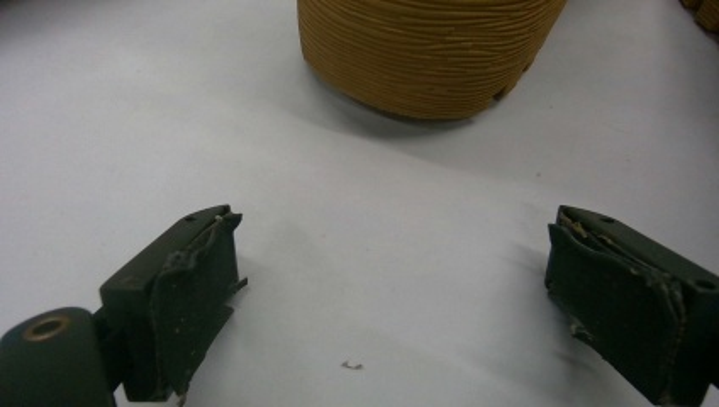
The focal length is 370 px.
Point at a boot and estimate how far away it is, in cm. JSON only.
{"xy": [429, 51], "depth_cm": 10.4}
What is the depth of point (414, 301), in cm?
9.9
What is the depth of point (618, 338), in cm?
6.8
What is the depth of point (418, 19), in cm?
9.7
